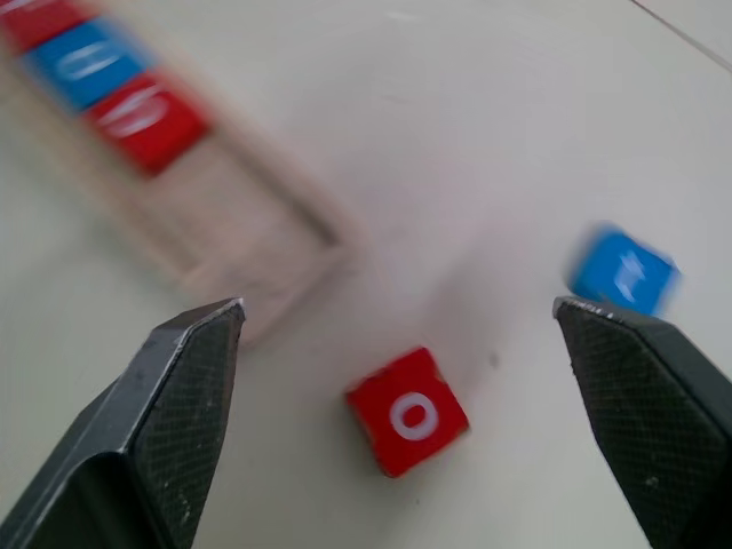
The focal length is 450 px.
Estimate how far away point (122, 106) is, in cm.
15.9
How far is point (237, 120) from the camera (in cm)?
16.8
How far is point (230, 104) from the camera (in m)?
0.17
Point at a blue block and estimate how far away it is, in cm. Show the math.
Position in the image: (619, 271)
Endpoints: (585, 255), (662, 297)
Apparent size = sqrt((662 - 585)^2 + (297 - 255)^2) = 88 px
True size: about 3.1 cm
Distance = focal length * true size / apparent size = 450 * 3.1 / 88 = 15.9 cm
